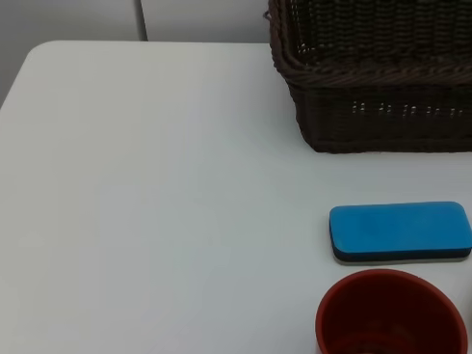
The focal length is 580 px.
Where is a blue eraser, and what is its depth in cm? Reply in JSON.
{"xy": [412, 231], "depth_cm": 48.0}
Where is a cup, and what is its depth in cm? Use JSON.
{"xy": [391, 335], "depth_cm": 40.3}
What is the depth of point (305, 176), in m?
0.546
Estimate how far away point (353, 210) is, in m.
0.491
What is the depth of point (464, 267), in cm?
47.9
